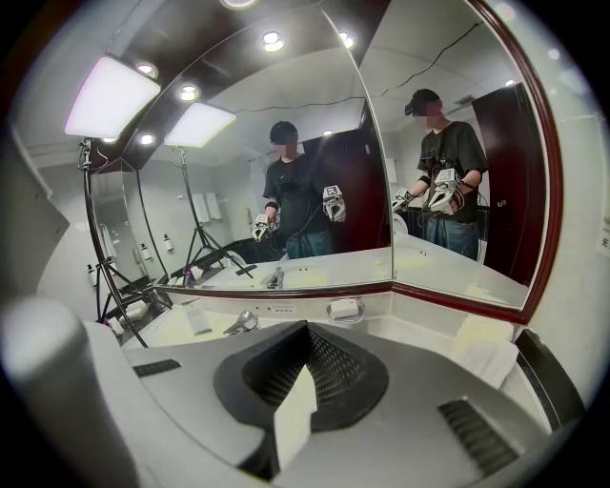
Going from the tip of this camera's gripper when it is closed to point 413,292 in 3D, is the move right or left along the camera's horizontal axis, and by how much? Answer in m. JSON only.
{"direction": "right", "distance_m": 0.287}

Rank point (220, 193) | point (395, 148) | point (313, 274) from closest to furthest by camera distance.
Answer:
point (313, 274)
point (395, 148)
point (220, 193)

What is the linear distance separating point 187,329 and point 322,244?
99.6 cm

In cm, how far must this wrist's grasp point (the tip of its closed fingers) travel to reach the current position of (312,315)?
39.8

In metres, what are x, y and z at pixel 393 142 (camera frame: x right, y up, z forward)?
(1.157, 1.392, 1.505)

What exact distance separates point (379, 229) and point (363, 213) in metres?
0.271

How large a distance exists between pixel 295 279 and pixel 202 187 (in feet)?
5.853

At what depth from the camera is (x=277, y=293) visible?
46.3 cm

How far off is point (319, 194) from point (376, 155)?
0.941m

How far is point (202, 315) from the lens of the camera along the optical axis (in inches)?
18.58

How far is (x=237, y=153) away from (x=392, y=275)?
2.226 meters

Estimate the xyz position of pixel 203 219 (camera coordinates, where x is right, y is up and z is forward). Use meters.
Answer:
(-1.256, 0.327, 1.522)

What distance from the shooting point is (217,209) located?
1736mm

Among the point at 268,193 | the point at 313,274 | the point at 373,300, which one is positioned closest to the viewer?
the point at 373,300

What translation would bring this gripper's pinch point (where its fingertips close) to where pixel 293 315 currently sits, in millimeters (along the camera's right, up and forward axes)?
(-41, -190, 373)

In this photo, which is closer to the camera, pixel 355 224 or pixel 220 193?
pixel 355 224

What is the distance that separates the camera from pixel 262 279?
88.0 centimetres

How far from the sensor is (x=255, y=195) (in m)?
1.842

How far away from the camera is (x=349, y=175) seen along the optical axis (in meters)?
1.419

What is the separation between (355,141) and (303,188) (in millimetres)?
942

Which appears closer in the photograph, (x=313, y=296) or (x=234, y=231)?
(x=313, y=296)

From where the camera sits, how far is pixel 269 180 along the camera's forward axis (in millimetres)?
1053

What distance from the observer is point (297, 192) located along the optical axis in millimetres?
1007

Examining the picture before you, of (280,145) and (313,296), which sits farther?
(280,145)

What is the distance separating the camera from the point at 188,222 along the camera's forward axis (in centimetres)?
133.6

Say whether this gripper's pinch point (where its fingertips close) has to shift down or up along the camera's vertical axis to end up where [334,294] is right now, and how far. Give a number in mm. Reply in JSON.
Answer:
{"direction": "down", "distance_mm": 92}

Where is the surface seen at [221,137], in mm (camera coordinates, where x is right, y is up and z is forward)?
(-986, 1264, 1291)
